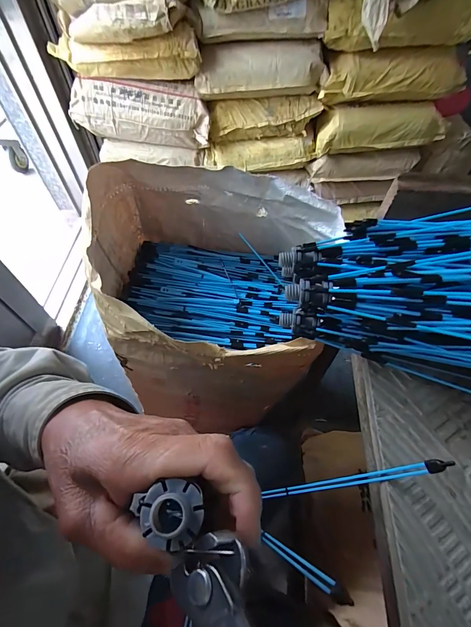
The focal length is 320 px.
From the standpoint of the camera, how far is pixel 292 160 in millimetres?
1195

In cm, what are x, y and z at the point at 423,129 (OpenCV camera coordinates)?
(63.0, -61.7, 108.4)

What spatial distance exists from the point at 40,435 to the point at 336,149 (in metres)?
1.232

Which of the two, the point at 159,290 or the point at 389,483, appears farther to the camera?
the point at 159,290

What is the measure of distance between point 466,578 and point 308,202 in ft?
1.604

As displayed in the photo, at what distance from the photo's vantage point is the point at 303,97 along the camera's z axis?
3.479 feet

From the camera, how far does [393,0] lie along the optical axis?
2.631 feet

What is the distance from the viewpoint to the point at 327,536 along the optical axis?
712mm

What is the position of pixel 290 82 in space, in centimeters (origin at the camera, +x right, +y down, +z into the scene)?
(17.0, -71.7, 100.6)

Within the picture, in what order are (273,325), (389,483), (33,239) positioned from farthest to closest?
(33,239) → (273,325) → (389,483)

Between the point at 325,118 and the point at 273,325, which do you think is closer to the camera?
the point at 273,325

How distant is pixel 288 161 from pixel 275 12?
410 mm

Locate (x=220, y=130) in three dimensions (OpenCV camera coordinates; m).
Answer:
(-0.053, -0.651, 1.147)

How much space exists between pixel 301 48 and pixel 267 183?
688 millimetres

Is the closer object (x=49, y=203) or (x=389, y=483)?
(x=389, y=483)

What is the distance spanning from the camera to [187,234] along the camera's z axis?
26.90 inches

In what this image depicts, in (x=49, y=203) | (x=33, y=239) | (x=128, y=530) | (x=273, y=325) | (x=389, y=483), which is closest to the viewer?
(x=128, y=530)

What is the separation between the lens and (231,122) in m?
1.123

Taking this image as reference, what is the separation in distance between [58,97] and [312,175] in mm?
914

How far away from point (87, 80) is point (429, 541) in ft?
4.395

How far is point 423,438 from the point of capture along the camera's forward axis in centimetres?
26.4

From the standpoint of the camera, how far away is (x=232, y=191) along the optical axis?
1.908 feet

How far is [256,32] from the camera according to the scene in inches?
37.48
